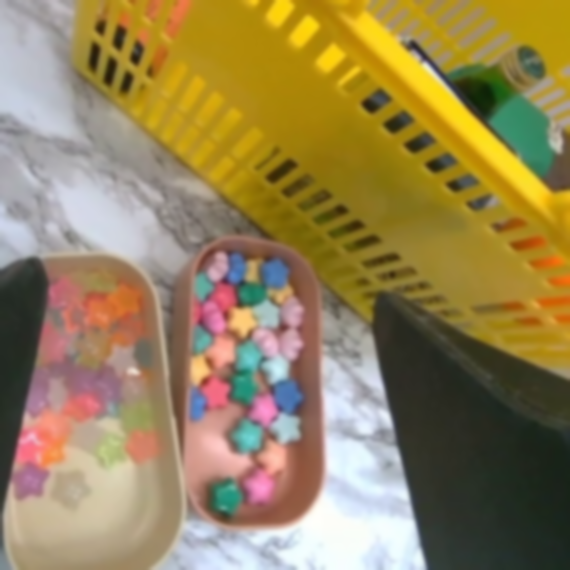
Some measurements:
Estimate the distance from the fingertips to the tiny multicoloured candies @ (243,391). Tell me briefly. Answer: 27.7 centimetres in a straight line.
